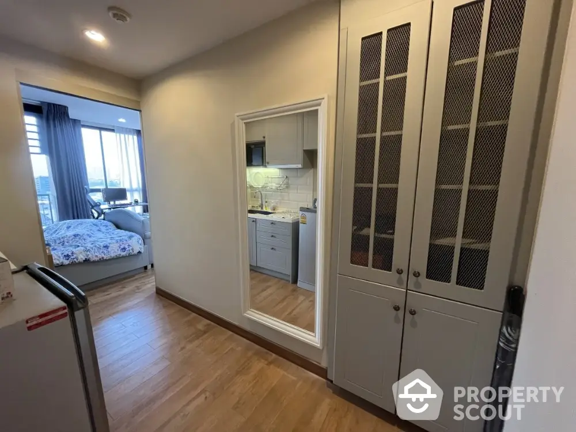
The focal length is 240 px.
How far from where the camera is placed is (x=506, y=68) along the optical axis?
38.6 inches

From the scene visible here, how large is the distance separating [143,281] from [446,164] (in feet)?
12.7

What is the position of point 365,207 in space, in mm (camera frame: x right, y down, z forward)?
(446, -51, 1365)

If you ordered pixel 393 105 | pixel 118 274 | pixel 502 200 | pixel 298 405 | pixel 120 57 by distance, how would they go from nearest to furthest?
pixel 502 200 → pixel 393 105 → pixel 298 405 → pixel 120 57 → pixel 118 274

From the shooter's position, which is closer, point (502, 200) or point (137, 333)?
point (502, 200)

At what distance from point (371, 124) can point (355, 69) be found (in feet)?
1.00

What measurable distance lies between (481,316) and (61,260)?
406 centimetres

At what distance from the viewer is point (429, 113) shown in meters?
1.12

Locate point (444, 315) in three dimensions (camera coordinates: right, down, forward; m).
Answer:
(0.78, 0.50, 1.18)

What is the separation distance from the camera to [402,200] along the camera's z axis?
4.01 feet

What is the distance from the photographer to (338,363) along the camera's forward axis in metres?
1.54

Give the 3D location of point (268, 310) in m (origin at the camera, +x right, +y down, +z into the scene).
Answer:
(-0.22, 1.05, 2.65)

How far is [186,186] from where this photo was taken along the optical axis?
2.43 metres

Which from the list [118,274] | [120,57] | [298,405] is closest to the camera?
[298,405]

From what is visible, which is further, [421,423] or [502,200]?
[421,423]

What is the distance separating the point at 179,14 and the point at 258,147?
209 centimetres

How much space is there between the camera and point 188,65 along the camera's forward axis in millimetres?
2172

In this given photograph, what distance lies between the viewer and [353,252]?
1.43 metres

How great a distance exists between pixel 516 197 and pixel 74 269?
13.9 ft

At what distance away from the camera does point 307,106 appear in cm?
157

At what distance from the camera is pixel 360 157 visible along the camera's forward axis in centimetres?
134

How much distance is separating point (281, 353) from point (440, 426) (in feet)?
3.69
